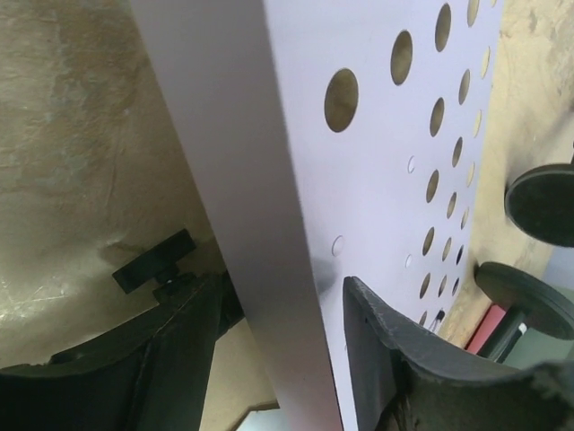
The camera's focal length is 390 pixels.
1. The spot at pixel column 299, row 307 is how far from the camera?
14.4 cm
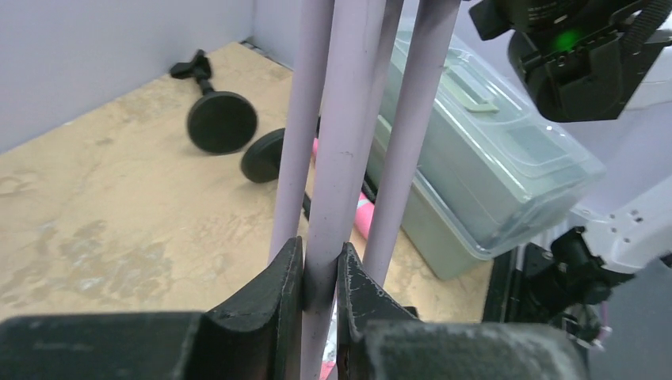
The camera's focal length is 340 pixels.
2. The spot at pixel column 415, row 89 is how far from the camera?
12.6 cm
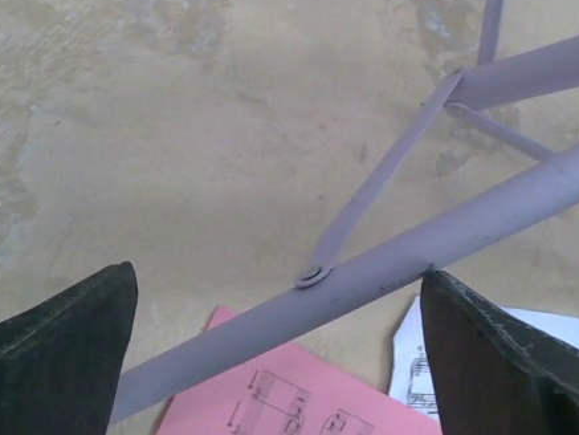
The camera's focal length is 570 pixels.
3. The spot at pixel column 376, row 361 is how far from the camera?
30.7 cm
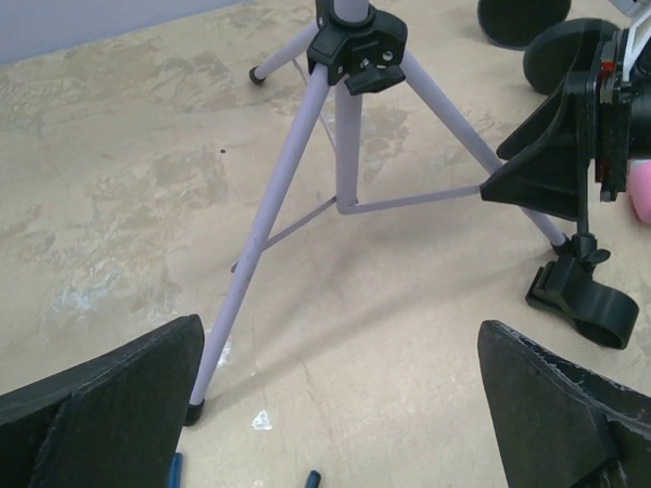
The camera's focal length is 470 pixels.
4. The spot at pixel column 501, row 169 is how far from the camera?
33.9 cm
